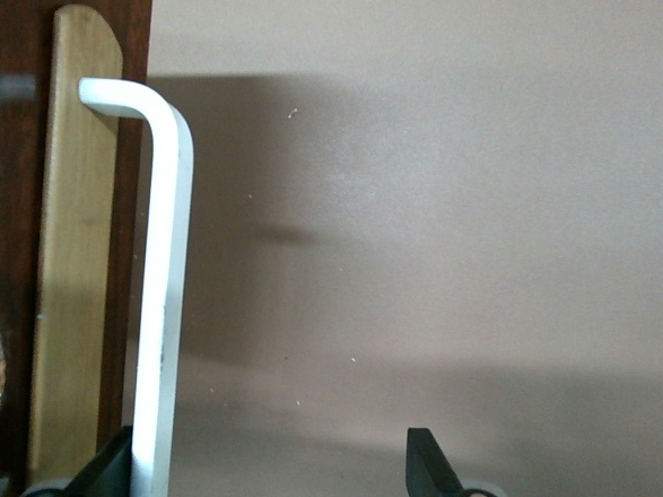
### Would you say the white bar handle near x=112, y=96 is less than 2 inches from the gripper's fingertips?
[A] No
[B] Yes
A

